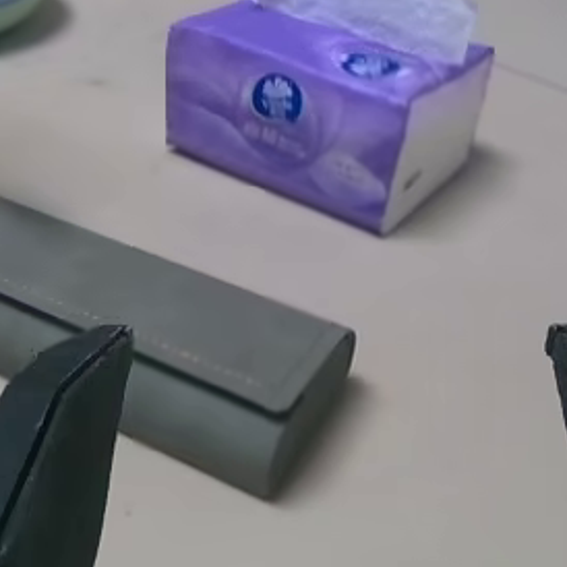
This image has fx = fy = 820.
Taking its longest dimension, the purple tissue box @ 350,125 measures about 140 millimetres.
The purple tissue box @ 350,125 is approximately 73 millimetres in width.
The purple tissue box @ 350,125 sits 325 millimetres from the camera.
